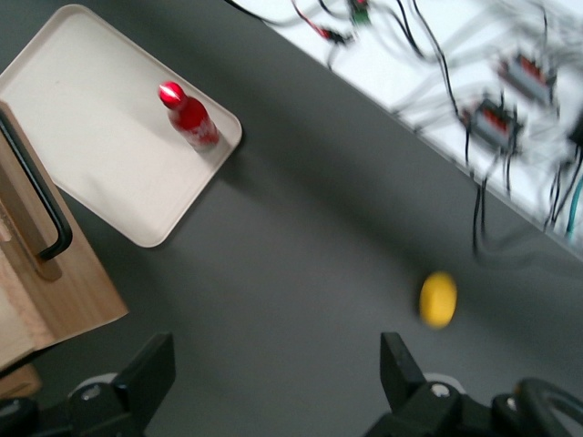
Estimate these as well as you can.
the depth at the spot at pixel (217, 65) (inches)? 24.2in
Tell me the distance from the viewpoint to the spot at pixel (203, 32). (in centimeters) 61.6cm
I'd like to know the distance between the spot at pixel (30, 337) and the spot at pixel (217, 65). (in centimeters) 50.5cm
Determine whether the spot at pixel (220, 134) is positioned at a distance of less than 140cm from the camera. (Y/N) Y
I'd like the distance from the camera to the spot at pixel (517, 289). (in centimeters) 61.6cm
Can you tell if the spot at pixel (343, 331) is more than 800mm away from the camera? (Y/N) N
